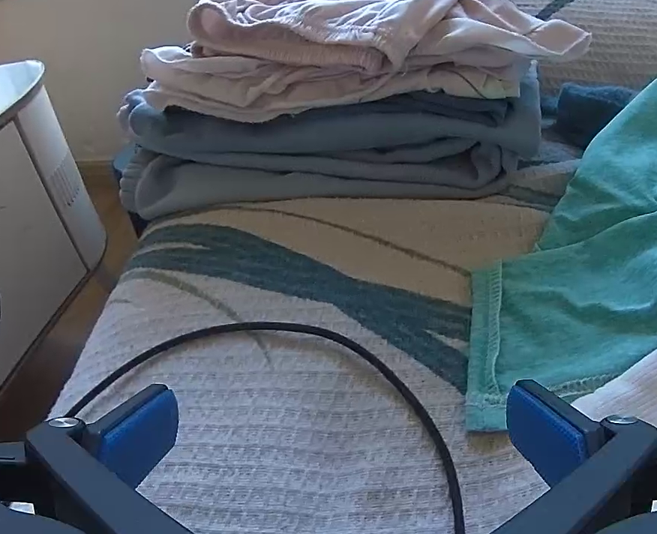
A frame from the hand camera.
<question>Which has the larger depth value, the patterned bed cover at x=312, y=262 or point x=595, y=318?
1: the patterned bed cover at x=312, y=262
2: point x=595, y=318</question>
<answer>1: the patterned bed cover at x=312, y=262</answer>
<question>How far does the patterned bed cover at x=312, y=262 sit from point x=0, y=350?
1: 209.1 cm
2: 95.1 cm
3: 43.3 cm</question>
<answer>3: 43.3 cm</answer>
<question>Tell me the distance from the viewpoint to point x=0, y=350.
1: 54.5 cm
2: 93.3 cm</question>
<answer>1: 54.5 cm</answer>
